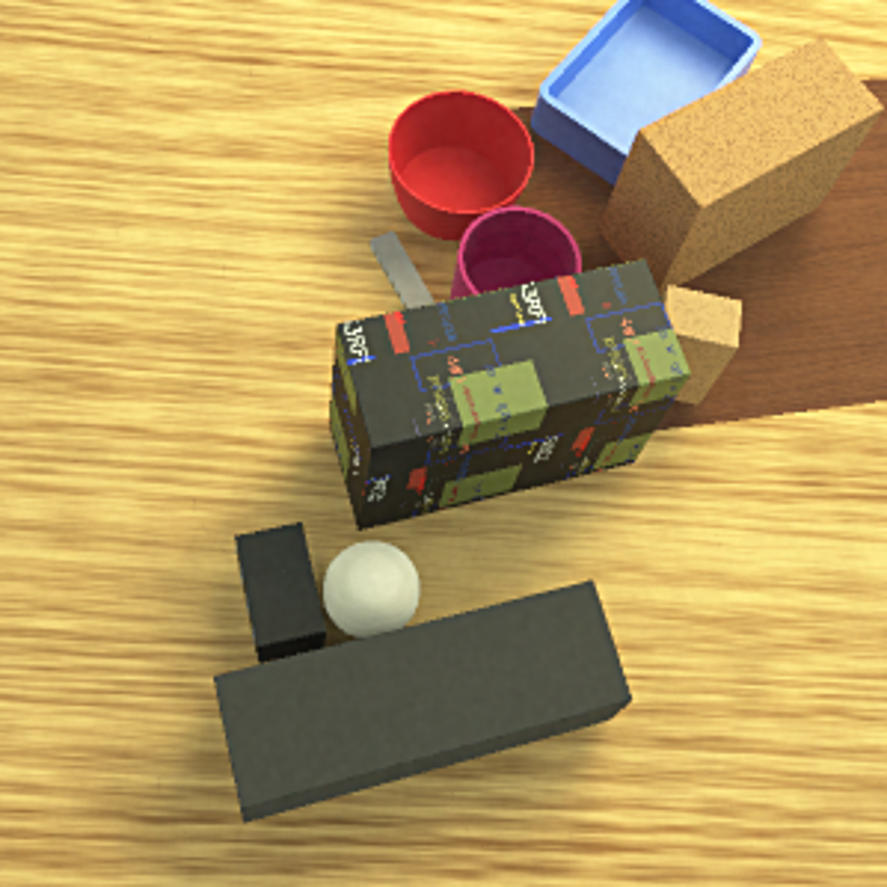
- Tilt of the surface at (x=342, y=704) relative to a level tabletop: 0°
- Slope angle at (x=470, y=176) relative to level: 0°
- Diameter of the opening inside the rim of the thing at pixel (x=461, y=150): 11.2 cm
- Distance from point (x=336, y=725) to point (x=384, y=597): 9.0 cm
